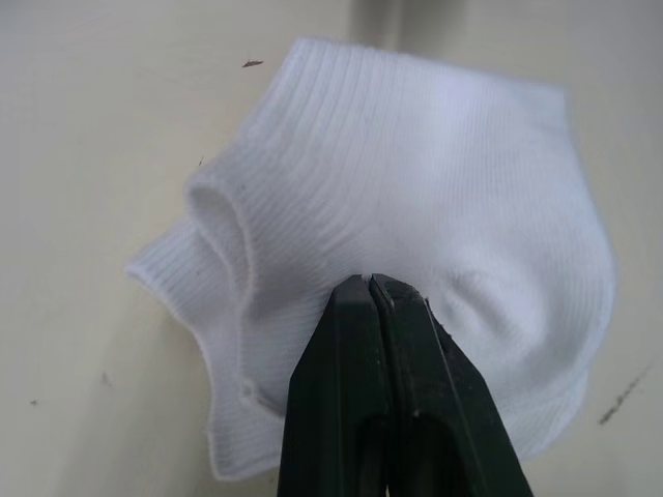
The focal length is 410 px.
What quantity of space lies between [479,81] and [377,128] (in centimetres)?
3.5

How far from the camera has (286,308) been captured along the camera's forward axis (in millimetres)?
84

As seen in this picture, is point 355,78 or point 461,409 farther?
point 355,78

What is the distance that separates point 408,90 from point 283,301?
6.5cm

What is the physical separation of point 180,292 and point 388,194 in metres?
0.053

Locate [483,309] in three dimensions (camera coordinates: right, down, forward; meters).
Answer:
(0.035, 0.014, 0.094)

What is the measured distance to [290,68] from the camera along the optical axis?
0.320ft

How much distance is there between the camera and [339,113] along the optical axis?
0.099m

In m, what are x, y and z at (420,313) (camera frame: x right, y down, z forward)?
(0.015, 0.012, 0.072)

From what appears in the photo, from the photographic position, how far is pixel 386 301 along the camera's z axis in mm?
74

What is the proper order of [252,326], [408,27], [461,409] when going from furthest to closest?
1. [408,27]
2. [252,326]
3. [461,409]

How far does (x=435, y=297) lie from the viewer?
95mm

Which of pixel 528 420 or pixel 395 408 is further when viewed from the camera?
pixel 528 420

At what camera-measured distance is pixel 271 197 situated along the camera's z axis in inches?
3.46

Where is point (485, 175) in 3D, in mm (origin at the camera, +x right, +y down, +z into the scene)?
(39, -18, 104)

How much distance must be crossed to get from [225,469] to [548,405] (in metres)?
0.068

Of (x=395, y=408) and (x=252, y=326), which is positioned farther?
(x=252, y=326)

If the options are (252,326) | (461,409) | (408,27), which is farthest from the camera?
(408,27)

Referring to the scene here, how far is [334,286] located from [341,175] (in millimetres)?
26

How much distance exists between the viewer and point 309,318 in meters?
0.085

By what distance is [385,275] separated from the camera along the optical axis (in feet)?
0.298

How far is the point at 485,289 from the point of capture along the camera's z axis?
0.095 metres
